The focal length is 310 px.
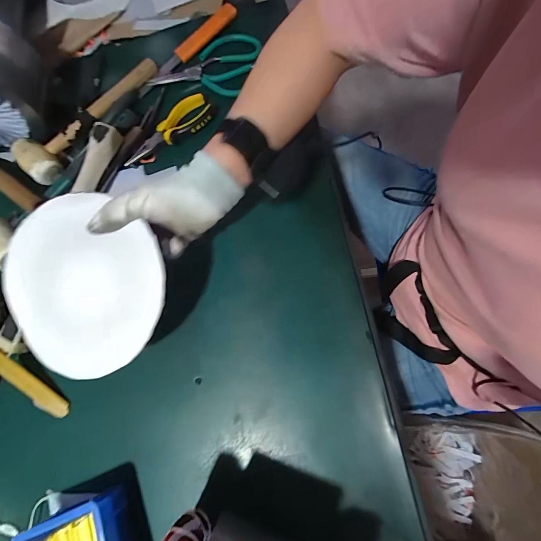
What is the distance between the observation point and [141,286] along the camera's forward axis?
314 millimetres

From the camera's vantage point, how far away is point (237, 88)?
472 millimetres

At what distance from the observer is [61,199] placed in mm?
332

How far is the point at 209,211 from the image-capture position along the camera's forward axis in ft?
1.04

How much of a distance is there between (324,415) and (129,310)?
250mm

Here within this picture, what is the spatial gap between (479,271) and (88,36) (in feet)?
2.39

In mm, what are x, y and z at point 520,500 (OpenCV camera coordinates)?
(508, 467, 621)

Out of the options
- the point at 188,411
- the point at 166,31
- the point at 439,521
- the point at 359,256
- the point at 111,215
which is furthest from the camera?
the point at 359,256

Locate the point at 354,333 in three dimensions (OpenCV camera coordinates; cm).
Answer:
(10.7, 8.0, 39.1)

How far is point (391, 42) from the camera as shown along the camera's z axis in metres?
0.28

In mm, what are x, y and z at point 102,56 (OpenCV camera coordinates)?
(-301, -385, 549)

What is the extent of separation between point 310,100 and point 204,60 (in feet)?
0.86

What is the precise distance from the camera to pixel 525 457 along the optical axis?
23.81 inches

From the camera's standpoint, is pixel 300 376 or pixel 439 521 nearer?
pixel 300 376

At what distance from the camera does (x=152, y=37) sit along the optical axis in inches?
20.99

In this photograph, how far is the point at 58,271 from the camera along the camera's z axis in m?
0.34

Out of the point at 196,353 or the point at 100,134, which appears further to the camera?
the point at 100,134

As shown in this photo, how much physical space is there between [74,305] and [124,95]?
0.34 m

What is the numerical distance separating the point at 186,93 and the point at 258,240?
0.965ft

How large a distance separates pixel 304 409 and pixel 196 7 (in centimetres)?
67.0

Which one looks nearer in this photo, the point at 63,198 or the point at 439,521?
the point at 63,198

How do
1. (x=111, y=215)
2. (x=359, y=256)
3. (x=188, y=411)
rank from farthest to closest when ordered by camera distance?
(x=359, y=256)
(x=188, y=411)
(x=111, y=215)

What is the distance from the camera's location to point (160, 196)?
11.44 inches
